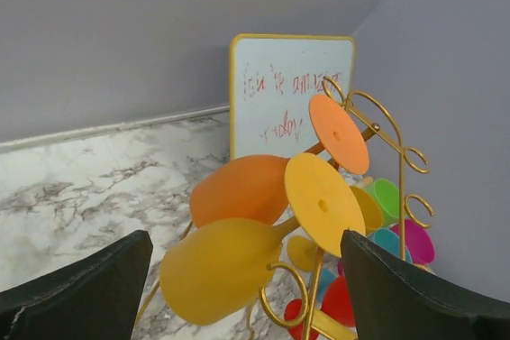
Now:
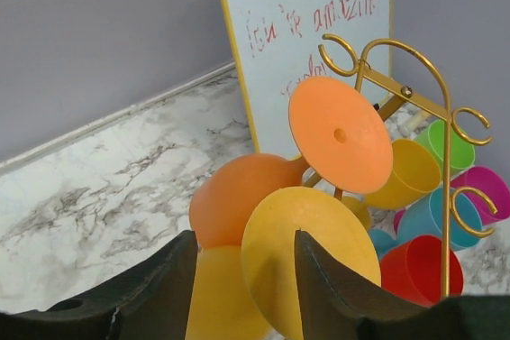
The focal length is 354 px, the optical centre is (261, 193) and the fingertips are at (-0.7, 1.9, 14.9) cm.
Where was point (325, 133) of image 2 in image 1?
[329, 131]
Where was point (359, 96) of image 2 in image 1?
[348, 117]
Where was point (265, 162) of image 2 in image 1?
[268, 159]
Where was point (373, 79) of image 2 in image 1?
[354, 113]
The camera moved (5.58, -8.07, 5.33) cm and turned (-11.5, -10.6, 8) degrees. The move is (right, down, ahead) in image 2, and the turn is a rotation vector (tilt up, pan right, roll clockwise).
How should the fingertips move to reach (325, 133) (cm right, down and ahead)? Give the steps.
Same point in image 1: (329, 131)
Lens distortion: small
Without the rotation = (329, 131) rotated by (11.5, 10.6, -8) degrees = (391, 33)
Disparity in y = 33 − 133 = -100 px
Pixels from centre = 33 − 193 = -160 px
Depth = (focal length × move down − pixels from centre × move ahead) / disparity = (354 × (-8.07) − (-160) × 5.33) / (-100) = (-2856.78 − (-852.8)) / (-100) = -2003.98 / (-100) = 20.0 cm
Right of the camera = (x − centre x) × depth / focal length = (325 − 261) × 20.0 / 354 = 3.6 cm
Down from the camera = (y − centre y) × depth / focal length = (133 − 193) × 20.0 / 354 = -3.4 cm
Offset = (right, down, depth) − fingertips = (3.6, -3.4, 20.0) − (-0.7, 1.9, 14.9) = (4.3, -5.3, 5.1) cm
Between the fingers? no
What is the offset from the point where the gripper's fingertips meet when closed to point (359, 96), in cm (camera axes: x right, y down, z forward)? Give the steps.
Same point in image 1: (348, 117)
Lens distortion: small
Without the rotation = (348, 117) rotated by (11.5, 10.6, -8) degrees = (412, 12)
Disparity in y = 12 − 96 = -84 px
Pixels from centre = 12 − 193 = -181 px
Depth = (focal length × move down − pixels from centre × move ahead) / disparity = (354 × (-8.07) − (-181) × 5.33) / (-84) = (-2856.78 − (-964.73)) / (-84) = -1892.05 / (-84) = 22.5 cm
Right of the camera = (x − centre x) × depth / focal length = (359 − 261) × 22.5 / 354 = 6.2 cm
Down from the camera = (y − centre y) × depth / focal length = (96 − 193) × 22.5 / 354 = -6.2 cm
Offset = (right, down, depth) − fingertips = (6.2, -6.2, 22.5) − (-0.7, 1.9, 14.9) = (6.9, -8.1, 7.6) cm
Between the fingers? no
